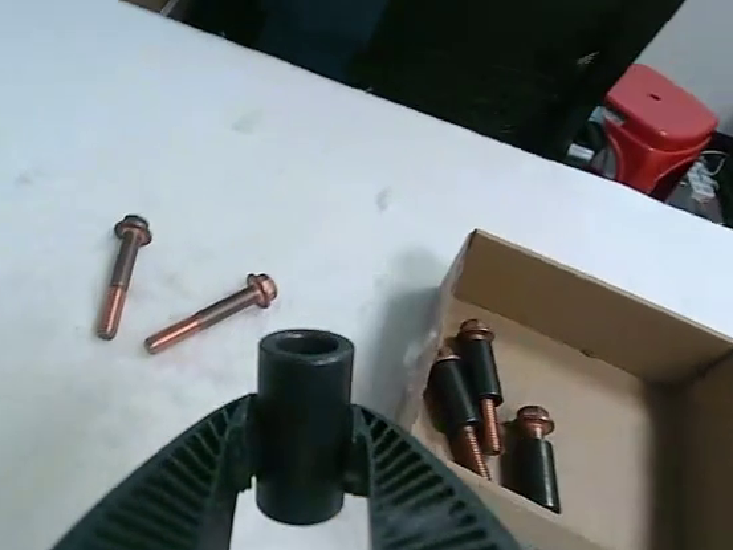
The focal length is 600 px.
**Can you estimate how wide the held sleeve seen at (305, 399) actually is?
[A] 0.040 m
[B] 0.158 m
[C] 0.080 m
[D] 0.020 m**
[D]

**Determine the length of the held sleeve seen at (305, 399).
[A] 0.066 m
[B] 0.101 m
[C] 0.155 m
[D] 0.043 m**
[D]

